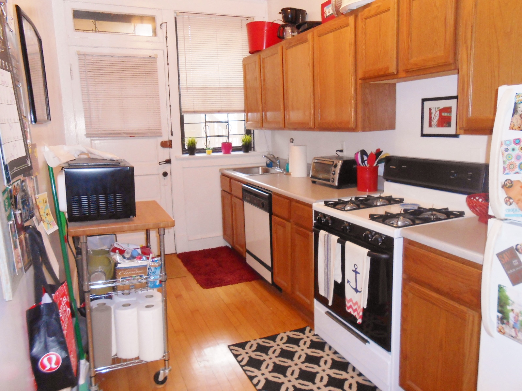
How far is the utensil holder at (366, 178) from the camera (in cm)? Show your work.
Opposite edges: (368, 166), (368, 191)
Actual size: about 18.8 cm
Size in pixels = 191 - 166 = 25 px
Focal length: about 390 px
Distance = focal length * actual size / size in pixels = 390 * 18.8 / 25 = 293.3 cm
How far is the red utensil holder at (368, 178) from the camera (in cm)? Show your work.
Opposite edges: (367, 166), (367, 191)
Actual size: about 18.5 cm
Size in pixels = 191 - 166 = 25 px
Distance = focal length * actual size / size in pixels = 390 * 18.5 / 25 = 288.6 cm
